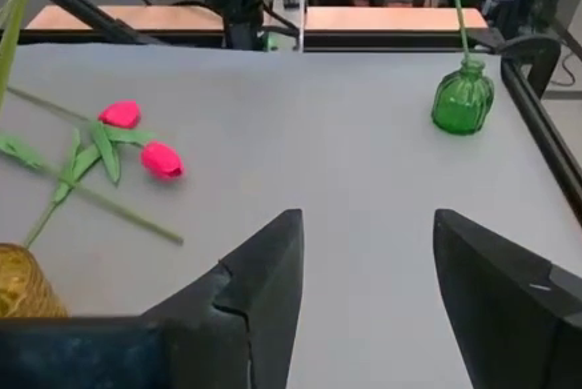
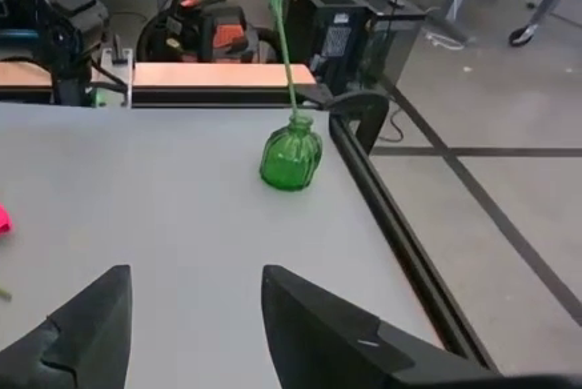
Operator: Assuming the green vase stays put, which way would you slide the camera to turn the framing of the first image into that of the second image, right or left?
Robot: Right.
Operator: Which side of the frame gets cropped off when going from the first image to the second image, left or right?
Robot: Left.
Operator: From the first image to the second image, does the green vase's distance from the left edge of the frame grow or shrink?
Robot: Shrink.
